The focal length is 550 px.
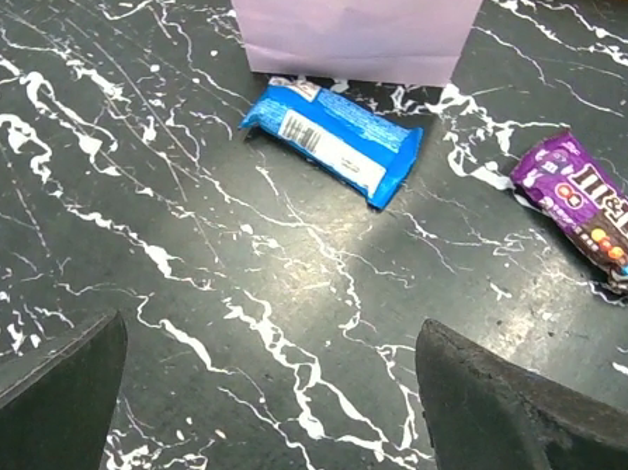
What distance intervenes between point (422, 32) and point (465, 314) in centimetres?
19.0

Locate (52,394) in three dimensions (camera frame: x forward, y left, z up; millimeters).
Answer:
(99, 49, -30)

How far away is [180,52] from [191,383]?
10.17 inches

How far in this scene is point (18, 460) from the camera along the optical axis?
85 millimetres

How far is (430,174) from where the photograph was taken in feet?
1.349

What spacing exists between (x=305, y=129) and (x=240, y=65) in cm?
9.1

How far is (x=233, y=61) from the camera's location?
1.430 ft

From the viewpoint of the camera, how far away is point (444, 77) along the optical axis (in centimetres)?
41.4

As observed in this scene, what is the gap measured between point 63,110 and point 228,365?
242 millimetres

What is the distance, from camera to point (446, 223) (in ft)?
1.322

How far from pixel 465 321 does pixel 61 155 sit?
0.329 meters

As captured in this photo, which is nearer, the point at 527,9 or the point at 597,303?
the point at 597,303

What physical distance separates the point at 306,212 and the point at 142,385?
0.172m

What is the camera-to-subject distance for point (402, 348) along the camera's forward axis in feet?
1.258

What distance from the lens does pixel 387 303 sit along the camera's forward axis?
1.282 ft

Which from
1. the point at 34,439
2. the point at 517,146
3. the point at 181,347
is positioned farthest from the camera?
the point at 517,146

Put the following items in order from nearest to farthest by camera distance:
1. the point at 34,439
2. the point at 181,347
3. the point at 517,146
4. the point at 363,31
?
1. the point at 34,439
2. the point at 363,31
3. the point at 181,347
4. the point at 517,146

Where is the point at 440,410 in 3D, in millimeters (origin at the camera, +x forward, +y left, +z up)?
(127, -29, -40)

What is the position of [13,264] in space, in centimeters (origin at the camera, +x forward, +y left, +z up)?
(40.2, 22.9, -2.2)

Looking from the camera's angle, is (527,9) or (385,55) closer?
(385,55)

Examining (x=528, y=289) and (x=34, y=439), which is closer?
(x=34, y=439)

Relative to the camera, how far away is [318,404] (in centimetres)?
37.6

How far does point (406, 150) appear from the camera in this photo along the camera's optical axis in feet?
1.314
